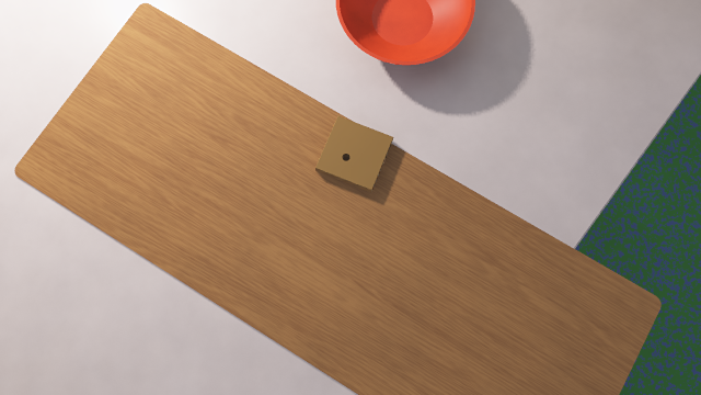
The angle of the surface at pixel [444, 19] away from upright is 54 degrees.
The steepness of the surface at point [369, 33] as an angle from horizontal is 35 degrees.
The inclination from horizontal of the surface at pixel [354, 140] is 0 degrees.
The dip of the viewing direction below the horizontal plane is 77 degrees.
